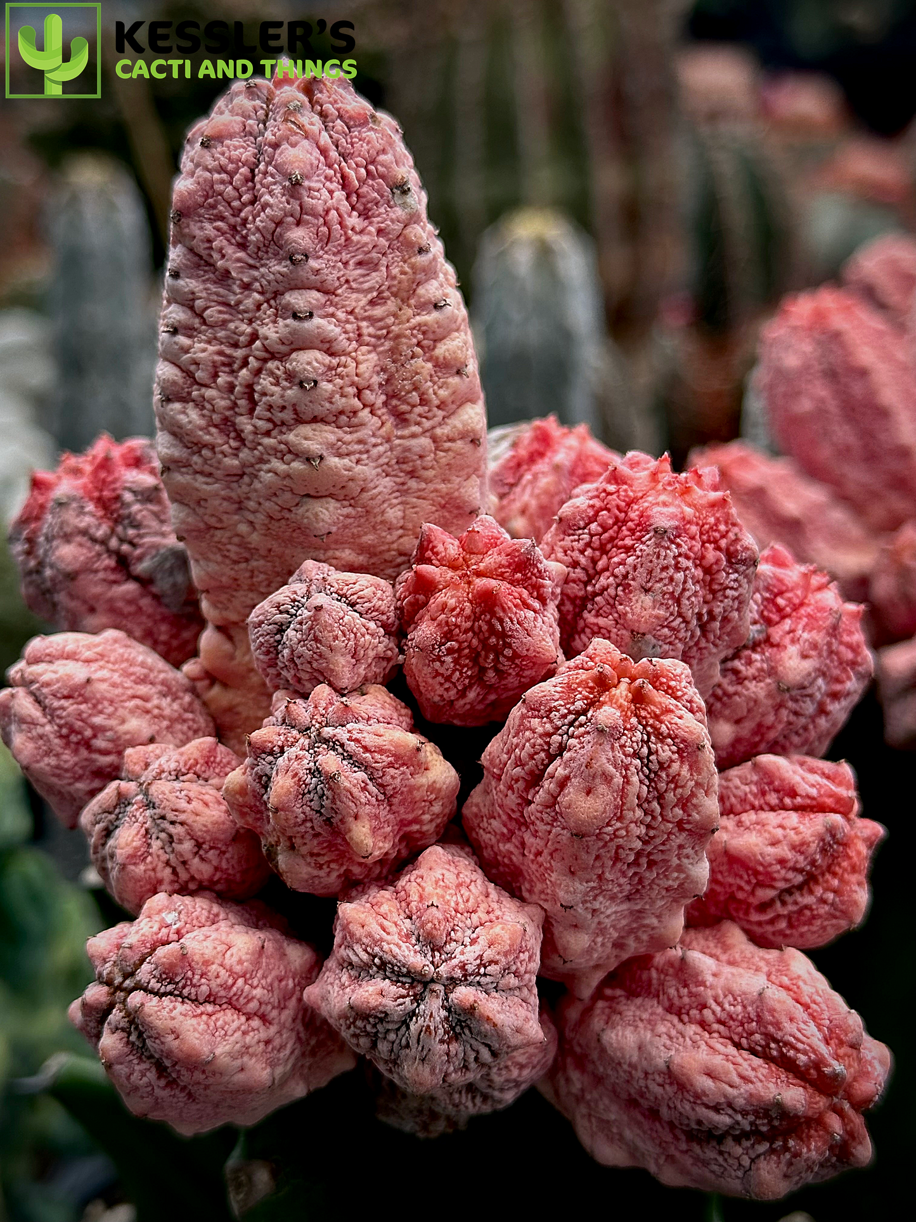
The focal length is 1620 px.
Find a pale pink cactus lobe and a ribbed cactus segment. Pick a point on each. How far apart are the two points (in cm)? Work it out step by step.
Pale pink cactus lobe: pixel (309, 350), depth ≈ 24.2 cm
Ribbed cactus segment: pixel (100, 305), depth ≈ 59.7 cm
Offset across the image ≈ 13.2 cm
Depth offset = 59.7 − 24.2 = 35.5 cm
Distance = √(offset across the image² + depth offset²) = √(13.2² + 35.5²) = 37.9 cm
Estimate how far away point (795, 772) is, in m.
0.256
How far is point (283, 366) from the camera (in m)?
0.243
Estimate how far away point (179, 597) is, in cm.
27.2
